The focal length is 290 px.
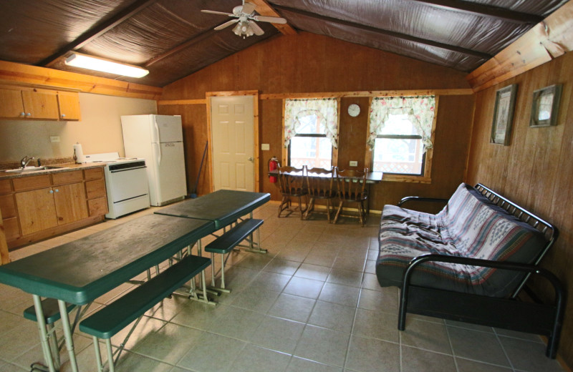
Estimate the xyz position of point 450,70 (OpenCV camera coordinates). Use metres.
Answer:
(2.40, -1.70, 4.20)

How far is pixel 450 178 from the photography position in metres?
4.46

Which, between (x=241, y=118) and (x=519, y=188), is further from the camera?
(x=241, y=118)

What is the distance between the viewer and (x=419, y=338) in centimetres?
201

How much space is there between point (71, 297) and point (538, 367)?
265cm

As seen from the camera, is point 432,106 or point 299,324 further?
point 432,106

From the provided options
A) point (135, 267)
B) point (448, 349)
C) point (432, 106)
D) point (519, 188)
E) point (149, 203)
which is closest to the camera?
point (135, 267)

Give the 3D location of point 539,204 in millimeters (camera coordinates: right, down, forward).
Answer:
(1899, 137, 2148)

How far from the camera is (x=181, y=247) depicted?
1.93 m

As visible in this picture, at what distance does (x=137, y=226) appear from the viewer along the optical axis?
2.14m

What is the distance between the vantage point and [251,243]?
134 inches

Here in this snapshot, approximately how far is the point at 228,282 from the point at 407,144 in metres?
3.49

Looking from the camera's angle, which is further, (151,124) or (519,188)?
(151,124)

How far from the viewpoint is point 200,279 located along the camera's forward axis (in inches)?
98.3

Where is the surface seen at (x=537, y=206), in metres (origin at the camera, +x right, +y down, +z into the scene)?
(1.91, 0.16, 2.18)

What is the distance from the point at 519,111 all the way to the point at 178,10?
3892 millimetres

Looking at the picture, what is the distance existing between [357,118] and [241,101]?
2169 millimetres

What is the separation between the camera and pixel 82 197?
13.4 feet

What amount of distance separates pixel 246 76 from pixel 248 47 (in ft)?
1.67

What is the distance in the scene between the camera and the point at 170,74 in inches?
213

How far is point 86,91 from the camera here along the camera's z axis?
4.57 meters

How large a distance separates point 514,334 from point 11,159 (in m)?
5.73

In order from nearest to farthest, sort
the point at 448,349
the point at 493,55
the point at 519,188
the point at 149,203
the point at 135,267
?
the point at 135,267 → the point at 448,349 → the point at 519,188 → the point at 493,55 → the point at 149,203
